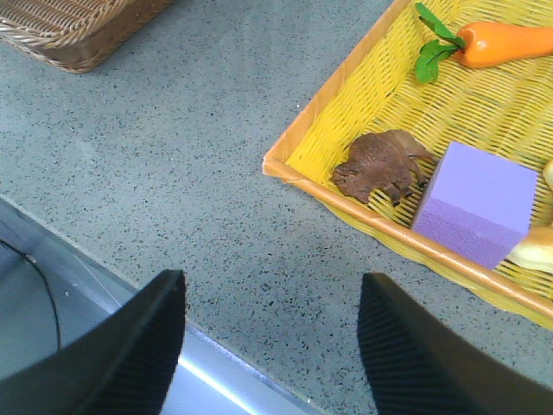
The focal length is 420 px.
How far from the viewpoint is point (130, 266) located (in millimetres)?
328

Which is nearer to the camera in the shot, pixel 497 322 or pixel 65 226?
pixel 497 322

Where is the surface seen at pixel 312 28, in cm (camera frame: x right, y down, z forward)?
(4.3, -18.7, 47.4)

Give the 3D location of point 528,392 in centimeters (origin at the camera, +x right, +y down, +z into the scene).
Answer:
(3.8, 2.9, 6.4)

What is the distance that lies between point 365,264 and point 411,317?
244 mm

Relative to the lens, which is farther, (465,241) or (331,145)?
(331,145)

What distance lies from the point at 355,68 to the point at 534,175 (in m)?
0.151

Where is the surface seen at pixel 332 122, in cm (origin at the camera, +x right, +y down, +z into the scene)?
(4.6, -5.9, 33.4)

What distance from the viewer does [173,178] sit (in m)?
0.370

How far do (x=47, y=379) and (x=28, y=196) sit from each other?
1.124 feet

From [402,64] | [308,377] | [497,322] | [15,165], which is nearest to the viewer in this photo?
[308,377]

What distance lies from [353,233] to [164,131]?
0.196m

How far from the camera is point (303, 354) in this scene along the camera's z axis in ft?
0.959

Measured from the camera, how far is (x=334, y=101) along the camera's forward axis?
32.8 centimetres

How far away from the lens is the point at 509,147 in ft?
1.257

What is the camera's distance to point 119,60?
438 millimetres

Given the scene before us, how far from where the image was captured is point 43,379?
6.4cm

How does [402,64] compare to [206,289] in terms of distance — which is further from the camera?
[402,64]

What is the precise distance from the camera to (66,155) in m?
0.380

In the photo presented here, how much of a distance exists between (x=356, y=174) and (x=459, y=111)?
5.87 inches

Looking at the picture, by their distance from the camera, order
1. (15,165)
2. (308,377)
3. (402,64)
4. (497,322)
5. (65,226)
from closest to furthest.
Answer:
(308,377), (497,322), (65,226), (15,165), (402,64)

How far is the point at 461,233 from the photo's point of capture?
28.5cm

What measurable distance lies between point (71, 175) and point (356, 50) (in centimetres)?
26.1
